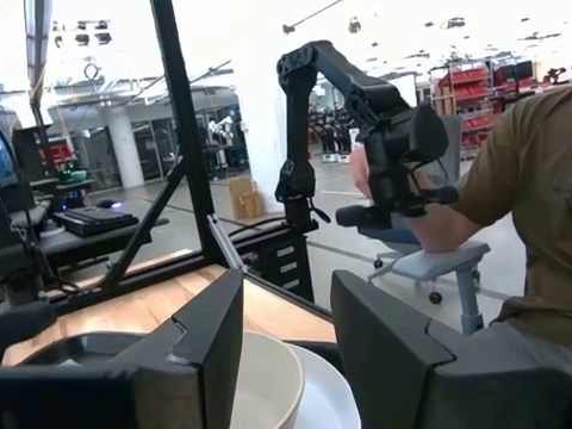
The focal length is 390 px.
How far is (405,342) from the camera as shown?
67mm

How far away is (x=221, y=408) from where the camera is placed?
7.2 cm

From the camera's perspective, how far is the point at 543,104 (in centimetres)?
56.3

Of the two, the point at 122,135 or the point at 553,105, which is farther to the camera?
the point at 122,135

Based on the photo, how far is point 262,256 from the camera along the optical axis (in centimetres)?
85.1

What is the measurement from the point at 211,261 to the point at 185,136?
10.33 inches

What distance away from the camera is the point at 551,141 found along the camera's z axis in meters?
0.548

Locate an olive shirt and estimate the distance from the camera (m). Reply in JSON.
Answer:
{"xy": [553, 215], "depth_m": 0.551}

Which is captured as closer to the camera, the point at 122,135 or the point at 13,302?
the point at 13,302

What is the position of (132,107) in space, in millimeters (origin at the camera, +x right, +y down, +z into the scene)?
(-1866, -1298, 4546)

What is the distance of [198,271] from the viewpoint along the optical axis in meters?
0.772

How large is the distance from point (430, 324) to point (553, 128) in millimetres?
597

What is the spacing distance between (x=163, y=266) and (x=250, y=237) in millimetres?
202

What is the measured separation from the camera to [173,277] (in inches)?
29.79

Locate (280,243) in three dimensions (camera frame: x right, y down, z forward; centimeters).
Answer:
(-1.4, 6.6, 87.2)

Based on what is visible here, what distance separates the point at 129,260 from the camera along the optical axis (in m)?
0.705

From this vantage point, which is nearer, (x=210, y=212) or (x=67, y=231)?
(x=210, y=212)

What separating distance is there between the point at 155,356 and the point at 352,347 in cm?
4.8
